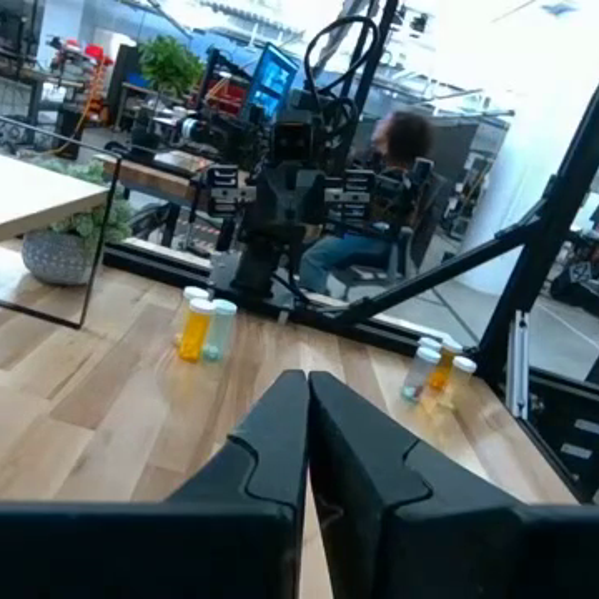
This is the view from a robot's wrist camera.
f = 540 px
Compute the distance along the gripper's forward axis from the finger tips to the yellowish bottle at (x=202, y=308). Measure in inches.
16.0 inches.
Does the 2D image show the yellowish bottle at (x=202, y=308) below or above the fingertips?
Above.
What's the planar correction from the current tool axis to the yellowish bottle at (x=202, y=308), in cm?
7.6 centimeters left, 13.3 centimeters down.
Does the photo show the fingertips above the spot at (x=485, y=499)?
Yes.
